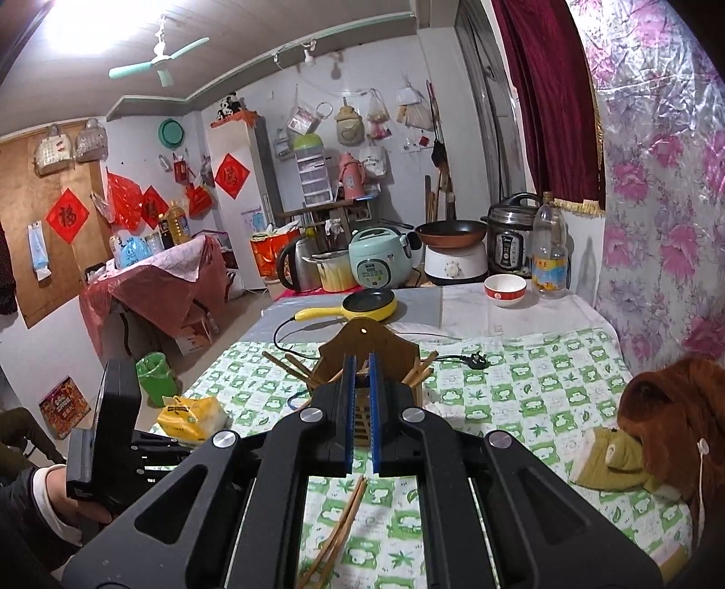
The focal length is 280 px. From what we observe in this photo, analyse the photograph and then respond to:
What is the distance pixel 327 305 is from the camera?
90.7cm

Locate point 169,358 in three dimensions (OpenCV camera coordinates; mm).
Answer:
(-1523, 535, 1758)

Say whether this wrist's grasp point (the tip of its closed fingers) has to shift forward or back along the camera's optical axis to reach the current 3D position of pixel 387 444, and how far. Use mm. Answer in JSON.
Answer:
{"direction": "back", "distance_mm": 59}

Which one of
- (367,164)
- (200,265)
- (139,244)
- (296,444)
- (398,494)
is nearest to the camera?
(296,444)

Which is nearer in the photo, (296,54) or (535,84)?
(535,84)

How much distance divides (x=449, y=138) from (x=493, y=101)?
523mm

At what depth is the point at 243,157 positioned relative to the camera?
84.39 inches

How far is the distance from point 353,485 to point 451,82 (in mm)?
2458

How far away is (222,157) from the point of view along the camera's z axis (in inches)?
85.59

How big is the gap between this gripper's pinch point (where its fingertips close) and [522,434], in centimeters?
35.4

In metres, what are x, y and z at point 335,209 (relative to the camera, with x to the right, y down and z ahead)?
(-0.220, -0.638, 2.146)

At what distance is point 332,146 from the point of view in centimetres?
228.1

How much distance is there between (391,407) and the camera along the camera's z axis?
87mm

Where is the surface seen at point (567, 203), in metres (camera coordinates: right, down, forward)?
(0.684, -0.290, 0.715)

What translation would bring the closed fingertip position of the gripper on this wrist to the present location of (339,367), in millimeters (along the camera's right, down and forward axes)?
(-36, 76, 265)

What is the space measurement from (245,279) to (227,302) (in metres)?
0.339

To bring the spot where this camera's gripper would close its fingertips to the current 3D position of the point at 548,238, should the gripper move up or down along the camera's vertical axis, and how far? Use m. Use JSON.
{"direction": "up", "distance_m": 0.175}

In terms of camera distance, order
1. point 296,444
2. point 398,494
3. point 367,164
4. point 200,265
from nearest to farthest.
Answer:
point 296,444
point 398,494
point 200,265
point 367,164

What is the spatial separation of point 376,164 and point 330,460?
7.826 feet

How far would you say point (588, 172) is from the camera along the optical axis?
18.08 inches

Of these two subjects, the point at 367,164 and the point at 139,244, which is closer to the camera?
the point at 139,244

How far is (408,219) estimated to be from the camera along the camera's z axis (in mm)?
2438

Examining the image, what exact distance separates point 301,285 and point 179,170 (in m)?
2.425

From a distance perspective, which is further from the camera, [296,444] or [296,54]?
[296,54]

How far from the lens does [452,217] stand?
2.185 meters

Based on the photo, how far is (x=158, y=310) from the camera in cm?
133.7

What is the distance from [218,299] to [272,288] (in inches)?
18.37
